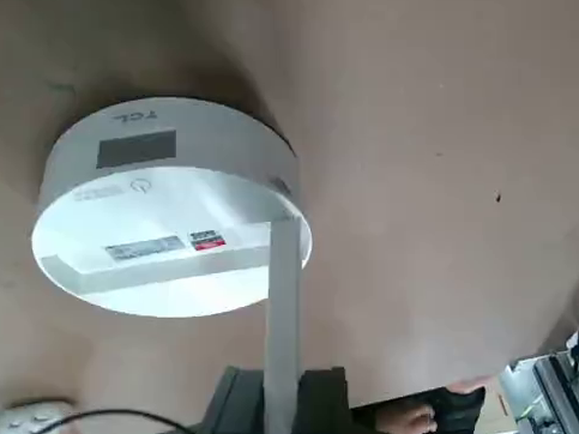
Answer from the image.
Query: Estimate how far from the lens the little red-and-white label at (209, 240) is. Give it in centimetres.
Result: about 21.5 cm
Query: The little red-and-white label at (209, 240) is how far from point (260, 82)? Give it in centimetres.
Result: about 7.5 cm
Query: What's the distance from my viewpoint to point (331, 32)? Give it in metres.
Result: about 0.172 m
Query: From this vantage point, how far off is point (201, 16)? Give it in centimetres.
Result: about 16.0 cm
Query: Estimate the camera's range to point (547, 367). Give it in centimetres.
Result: about 57.6 cm
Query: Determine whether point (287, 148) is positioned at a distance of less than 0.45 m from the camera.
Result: yes
